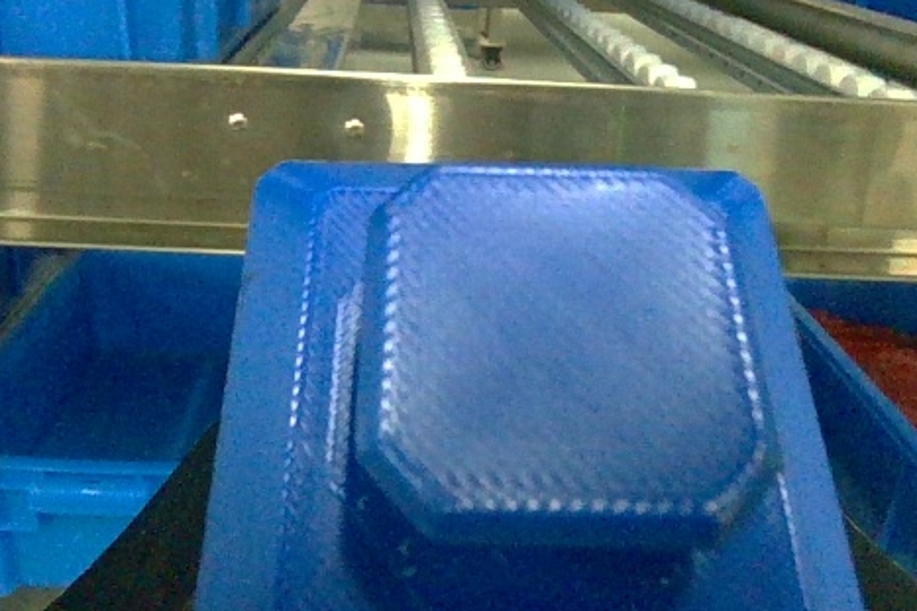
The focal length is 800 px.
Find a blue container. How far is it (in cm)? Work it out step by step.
Position in the image: (499, 441)
Opposite edges: (224, 410), (811, 410)
Apparent size = 811 - 224 = 587 px
Real size ≈ 4.7 cm
Distance = focal length · real size / apparent size = 800 · 4.7 / 587 = 6.4 cm
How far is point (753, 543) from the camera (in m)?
0.062
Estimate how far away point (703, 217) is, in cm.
6.7
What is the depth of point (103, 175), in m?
0.390
